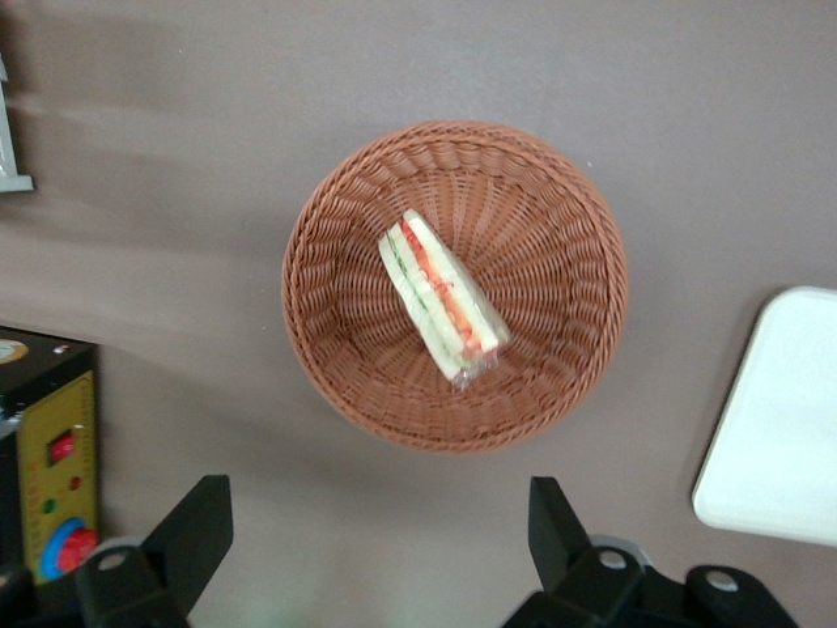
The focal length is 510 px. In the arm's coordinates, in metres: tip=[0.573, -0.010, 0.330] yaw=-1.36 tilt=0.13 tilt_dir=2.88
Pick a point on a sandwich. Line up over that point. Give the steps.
Sandwich: at (442, 296)
Spot straight below the gripper: (422, 302)
Error right in the image ≈ 0.016 m
Error up in the image ≈ 0.007 m
Image right, in the arm's axes = (cos(yaw), sin(yaw)) = (cos(-1.36), sin(-1.36)) = (0.209, -0.978)
Image up, in the arm's axes = (-sin(yaw), cos(yaw)) = (0.978, 0.209)
Move = error right × image right + error up × image up = 0.016 × (0.209, -0.978) + 0.007 × (0.978, 0.209) = (0.010, -0.014) m
New position = tip + move = (0.573, -0.010) + (0.010, -0.014) = (0.583, -0.024) m
Distance to move = √(0.010² + (-0.014)²) = 0.017 m
Lined up to begin with (within 0.02 m)? 0.017 < 0.02, so yes
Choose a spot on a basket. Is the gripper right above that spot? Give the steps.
Basket: at (576, 275)
Spot straight below the gripper: (422, 302)
Error right in the image ≈ 0.135 m
Error up in the image ≈ 0.007 m
Image right, in the arm's axes = (cos(yaw), sin(yaw)) = (cos(-1.36), sin(-1.36)) = (0.209, -0.978)
Image up, in the arm's axes = (-sin(yaw), cos(yaw)) = (0.978, 0.209)
Move = error right × image right + error up × image up = 0.135 × (0.209, -0.978) + 0.007 × (0.978, 0.209) = (0.035, -0.131) m
New position = tip + move = (0.573, -0.010) + (0.035, -0.131) = (0.608, -0.141) m
Distance to move = √(0.035² + (-0.131)²) = 0.136 m
Lined up (within 0.02 m)? 0.136 ≥ 0.02, so no
